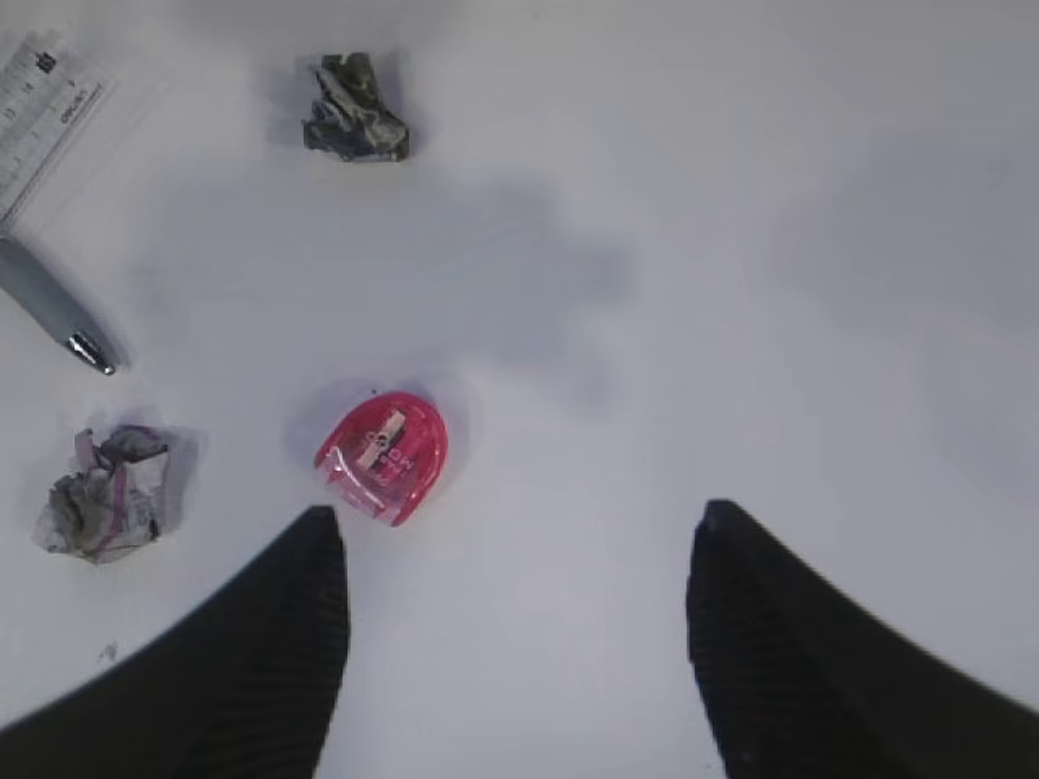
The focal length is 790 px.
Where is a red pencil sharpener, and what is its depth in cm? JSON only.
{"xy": [380, 461], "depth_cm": 25.8}
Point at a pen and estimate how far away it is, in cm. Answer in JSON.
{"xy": [26, 279], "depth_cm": 26.1}
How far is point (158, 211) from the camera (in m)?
0.27
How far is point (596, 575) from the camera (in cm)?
27.6
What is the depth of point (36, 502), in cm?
26.8
